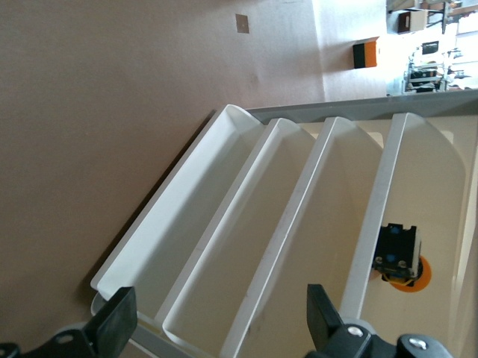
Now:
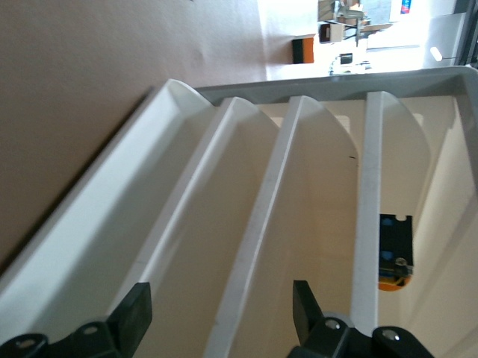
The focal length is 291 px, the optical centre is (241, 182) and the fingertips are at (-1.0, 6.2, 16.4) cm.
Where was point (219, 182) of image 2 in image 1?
[263, 189]
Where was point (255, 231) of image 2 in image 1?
[282, 231]
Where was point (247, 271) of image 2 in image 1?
[273, 261]
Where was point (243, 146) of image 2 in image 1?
[287, 156]
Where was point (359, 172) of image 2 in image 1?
[373, 187]
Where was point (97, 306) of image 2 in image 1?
[168, 280]
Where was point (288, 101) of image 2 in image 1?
[324, 122]
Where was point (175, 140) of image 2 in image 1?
[231, 153]
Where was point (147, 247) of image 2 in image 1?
[204, 239]
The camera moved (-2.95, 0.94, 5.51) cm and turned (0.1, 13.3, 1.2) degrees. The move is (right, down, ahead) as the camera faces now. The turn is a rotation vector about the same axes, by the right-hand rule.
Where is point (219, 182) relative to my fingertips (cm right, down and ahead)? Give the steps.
In image 1: (263, 189)
Lens distortion: small
With the camera's turn undone = (263, 189) rotated by (-0.1, -13.3, -1.2) degrees = (195, 190)
Disparity in x = 195 - 219 = -24 px
Pixels from centre = 195 - 241 = -46 px
Depth = (focal length * move right - pixels from centre * move ahead) / disparity = (291 * (-2.95) - (-46) * 5.51) / (-24) = (-858.45 - (-253.46)) / (-24) = -604.99 / (-24) = 25.2 cm
Right of the camera = (x - centre x) * depth / focal length = (219 - 241) * 25.2 / 291 = -1.9 cm
Down from the camera = (y - centre y) * depth / focal length = (182 - 182) * 25.2 / 291 = 0.0 cm
From the fingertips = (right, down, depth) - fingertips = (-1.9, 0.0, 25.2) - (-1.0, 6.2, 16.4) = (-0.9, -6.2, 8.8) cm
Between the fingers? no
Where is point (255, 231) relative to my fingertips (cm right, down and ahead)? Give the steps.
In image 1: (282, 231)
Lens distortion: small
With the camera's turn undone = (282, 231) rotated by (-0.1, -13.3, -1.2) degrees = (215, 231)
Disparity in x = 215 - 255 = -40 px
Pixels from centre = 215 - 241 = -26 px
Depth = (focal length * move right - pixels from centre * move ahead) / disparity = (291 * (-2.95) - (-26) * 5.51) / (-40) = (-858.45 - (-143.26)) / (-40) = -715.19 / (-40) = 17.9 cm
Right of the camera = (x - centre x) * depth / focal length = (255 - 241) * 17.9 / 291 = 0.9 cm
Down from the camera = (y - centre y) * depth / focal length = (231 - 182) * 17.9 / 291 = 3.0 cm
From the fingertips = (right, down, depth) - fingertips = (0.9, 3.0, 17.9) - (-1.0, 6.2, 16.4) = (1.9, -3.2, 1.5) cm
Between the fingers? no
